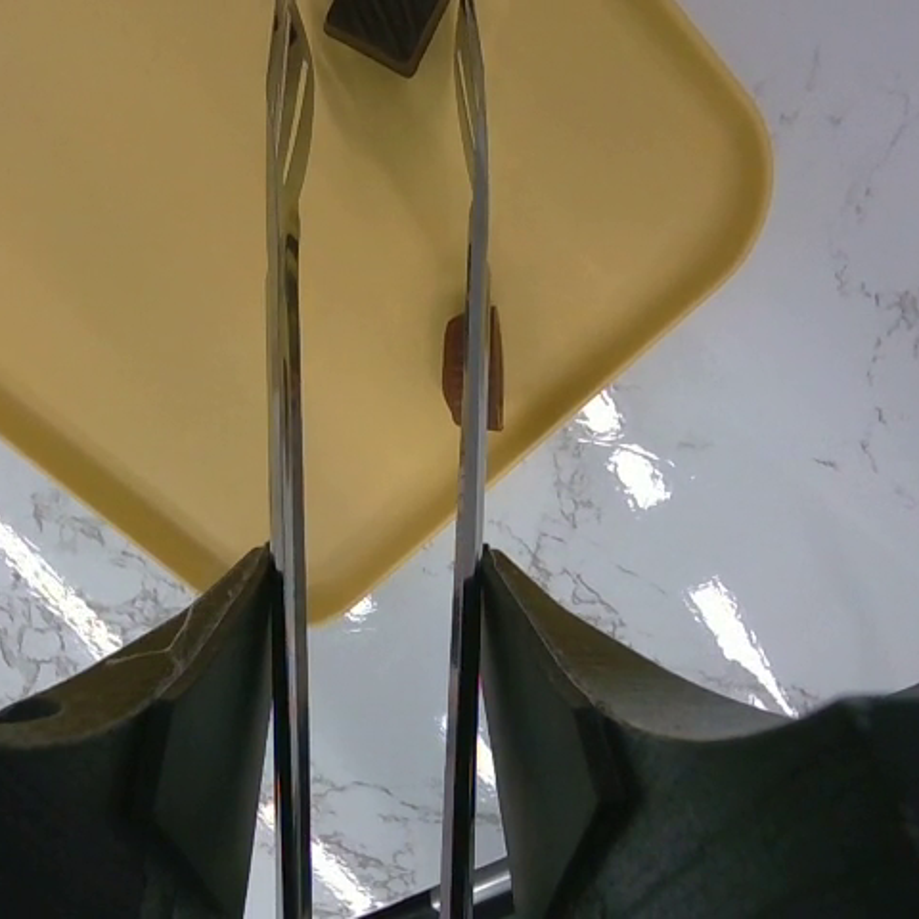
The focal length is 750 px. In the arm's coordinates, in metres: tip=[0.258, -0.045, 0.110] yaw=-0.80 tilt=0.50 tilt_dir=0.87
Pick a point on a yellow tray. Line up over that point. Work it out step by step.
Yellow tray: pixel (20, 186)
Spot straight below the gripper: (394, 416)
Offset right in the image ≈ -0.111 m
Offset up in the image ≈ 0.070 m
Image right, in the arm's axes = (cos(yaw), sin(yaw)) = (cos(-0.80), sin(-0.80)) = (0.697, -0.717)
Image up, in the arm's axes = (-sin(yaw), cos(yaw)) = (0.717, 0.697)
Move = offset right · image right + offset up · image up = -0.111 · (0.697, -0.717) + 0.070 · (0.717, 0.697) = (-0.027, 0.128) m
New position = tip + move = (0.258, -0.045) + (-0.027, 0.128) = (0.231, 0.083) m
Distance to move = √((-0.027)² + 0.128²) = 0.131 m
Already lined up (within 0.02 m)? 0.131 ≥ 0.02, so no
